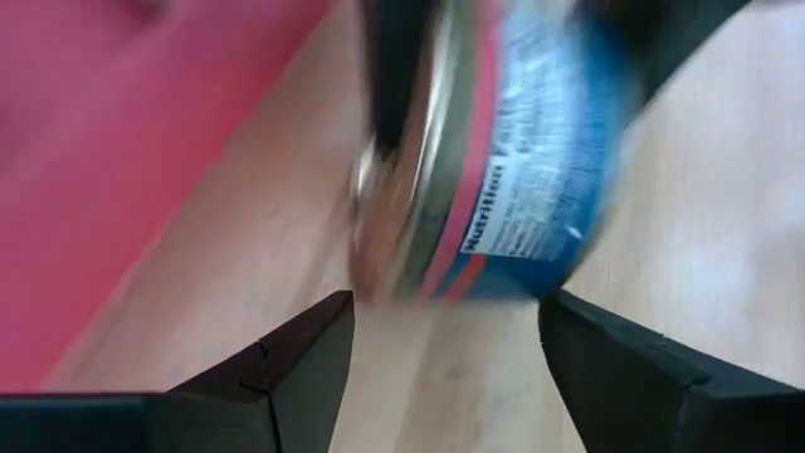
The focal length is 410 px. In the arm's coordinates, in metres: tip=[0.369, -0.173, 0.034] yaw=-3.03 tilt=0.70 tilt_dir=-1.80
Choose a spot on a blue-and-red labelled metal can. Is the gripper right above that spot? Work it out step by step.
Blue-and-red labelled metal can: at (503, 165)
Going straight down, the gripper lands at: (443, 301)
Offset right in the picture ~ -0.003 m
Offset up in the picture ~ 0.020 m
Picture right, in the arm's axes = (cos(yaw), sin(yaw)) = (cos(-3.03), sin(-3.03)) = (-0.994, -0.111)
Picture up, in the arm's axes = (-sin(yaw), cos(yaw)) = (0.111, -0.994)
Move = offset right * picture right + offset up * picture up = -0.003 * (-0.994, -0.111) + 0.020 * (0.111, -0.994) = (0.005, -0.020) m
Goal = tip + move = (0.369, -0.173) + (0.005, -0.020) = (0.374, -0.193) m
Length of the move = sqrt(0.005**2 + (-0.020)**2) = 0.021 m
Lined up (within 0.02 m)? 0.021 >= 0.02, so no
